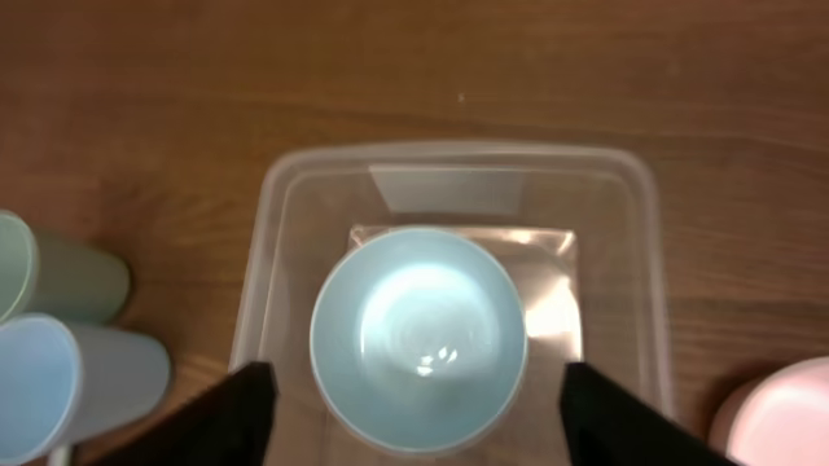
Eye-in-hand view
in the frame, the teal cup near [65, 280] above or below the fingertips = above
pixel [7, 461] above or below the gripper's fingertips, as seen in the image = below
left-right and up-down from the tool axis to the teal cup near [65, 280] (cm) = left: 22.4, down: 6.9
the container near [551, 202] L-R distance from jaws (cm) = right: 9.3
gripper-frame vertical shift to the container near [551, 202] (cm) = down: 2.8
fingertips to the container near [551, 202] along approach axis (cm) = 19.3
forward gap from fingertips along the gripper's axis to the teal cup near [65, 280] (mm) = 158
